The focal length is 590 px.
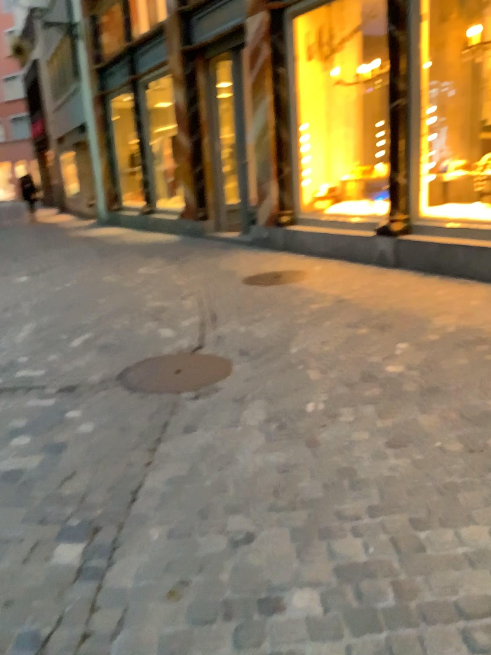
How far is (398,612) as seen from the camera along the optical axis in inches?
64.7

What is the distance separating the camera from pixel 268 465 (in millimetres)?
2502

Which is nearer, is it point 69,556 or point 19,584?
point 19,584

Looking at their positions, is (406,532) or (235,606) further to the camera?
(406,532)

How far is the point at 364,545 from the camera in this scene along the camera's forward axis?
6.32 feet

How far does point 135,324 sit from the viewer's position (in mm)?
4788

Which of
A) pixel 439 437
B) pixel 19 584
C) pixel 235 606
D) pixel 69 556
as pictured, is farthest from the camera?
pixel 439 437

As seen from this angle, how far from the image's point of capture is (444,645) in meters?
1.52

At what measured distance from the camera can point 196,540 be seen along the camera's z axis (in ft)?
6.72

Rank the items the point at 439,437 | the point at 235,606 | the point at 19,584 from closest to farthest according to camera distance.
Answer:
1. the point at 235,606
2. the point at 19,584
3. the point at 439,437

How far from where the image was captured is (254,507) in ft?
7.25

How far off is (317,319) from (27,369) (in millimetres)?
2131

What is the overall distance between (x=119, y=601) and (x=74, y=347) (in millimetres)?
2745

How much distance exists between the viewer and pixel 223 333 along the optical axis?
4.46 metres

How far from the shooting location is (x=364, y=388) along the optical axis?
3.21m

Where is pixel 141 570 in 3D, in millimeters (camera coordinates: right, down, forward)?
(-339, 789, 1916)

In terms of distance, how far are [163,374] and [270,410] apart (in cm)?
93

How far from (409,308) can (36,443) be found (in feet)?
9.72

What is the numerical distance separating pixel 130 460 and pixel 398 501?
1.18 m

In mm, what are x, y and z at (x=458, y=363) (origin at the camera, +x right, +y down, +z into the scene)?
(1223, 208, 3400)

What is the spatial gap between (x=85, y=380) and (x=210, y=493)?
63.5 inches

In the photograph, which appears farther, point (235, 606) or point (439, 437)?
point (439, 437)

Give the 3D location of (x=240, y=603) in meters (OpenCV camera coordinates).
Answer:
(-0.01, 0.81, 1.74)
